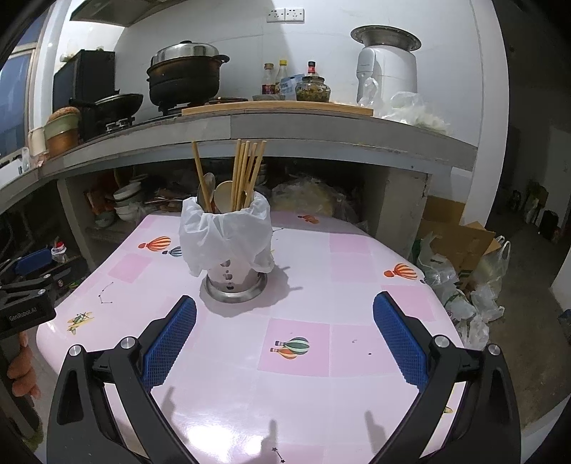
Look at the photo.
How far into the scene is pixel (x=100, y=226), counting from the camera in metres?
~0.783 metres.
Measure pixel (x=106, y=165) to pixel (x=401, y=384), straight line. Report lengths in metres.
~0.950 metres.
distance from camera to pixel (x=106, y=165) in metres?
~0.546 metres.
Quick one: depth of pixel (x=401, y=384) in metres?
~0.219 metres.
